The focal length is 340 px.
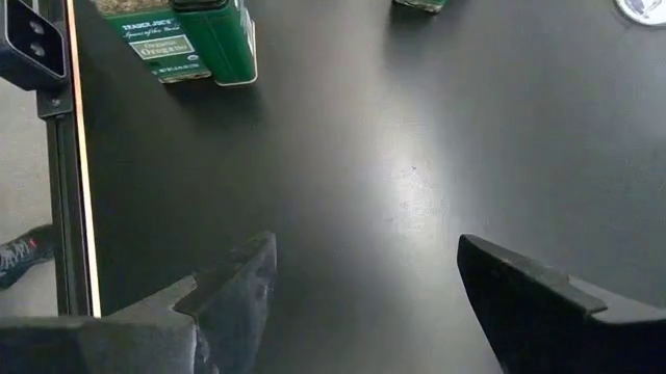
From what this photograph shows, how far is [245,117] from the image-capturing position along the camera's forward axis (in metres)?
0.264

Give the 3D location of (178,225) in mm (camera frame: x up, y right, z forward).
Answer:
(-26, -115, 243)

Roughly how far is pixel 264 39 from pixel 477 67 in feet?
0.585

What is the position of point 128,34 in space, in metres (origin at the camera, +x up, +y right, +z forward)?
(0.099, -0.132, 0.210)

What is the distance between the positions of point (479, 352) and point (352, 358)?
0.283 feet

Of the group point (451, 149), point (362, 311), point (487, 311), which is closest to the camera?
point (487, 311)

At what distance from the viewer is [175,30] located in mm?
212

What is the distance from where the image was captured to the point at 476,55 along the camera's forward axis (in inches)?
10.96

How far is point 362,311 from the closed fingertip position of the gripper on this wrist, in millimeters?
138

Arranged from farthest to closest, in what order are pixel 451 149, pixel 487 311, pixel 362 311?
pixel 451 149
pixel 362 311
pixel 487 311

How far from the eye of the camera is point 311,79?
27.2cm

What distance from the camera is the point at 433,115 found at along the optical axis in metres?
0.266

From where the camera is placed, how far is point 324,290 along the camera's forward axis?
0.234 meters

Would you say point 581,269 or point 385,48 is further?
point 385,48

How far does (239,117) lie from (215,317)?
0.220 metres

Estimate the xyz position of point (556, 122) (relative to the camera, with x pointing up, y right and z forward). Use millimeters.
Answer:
(55, 175, 265)

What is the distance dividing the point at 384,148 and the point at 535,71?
14.5cm

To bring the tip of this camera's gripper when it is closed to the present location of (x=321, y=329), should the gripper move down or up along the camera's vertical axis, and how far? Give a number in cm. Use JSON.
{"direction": "down", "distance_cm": 7.6}

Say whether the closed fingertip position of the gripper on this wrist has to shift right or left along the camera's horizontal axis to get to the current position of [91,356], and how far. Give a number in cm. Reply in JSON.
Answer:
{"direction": "left", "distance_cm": 3.8}

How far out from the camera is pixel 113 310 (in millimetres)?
229

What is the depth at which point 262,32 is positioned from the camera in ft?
0.925

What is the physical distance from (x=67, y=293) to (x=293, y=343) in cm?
16.4

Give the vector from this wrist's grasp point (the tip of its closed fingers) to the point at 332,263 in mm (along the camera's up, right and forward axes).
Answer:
(-33, -13, 129)

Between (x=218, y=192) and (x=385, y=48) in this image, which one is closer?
(x=218, y=192)

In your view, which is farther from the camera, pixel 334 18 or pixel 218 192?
pixel 334 18

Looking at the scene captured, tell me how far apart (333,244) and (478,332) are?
0.116 meters

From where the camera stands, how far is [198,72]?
257 millimetres
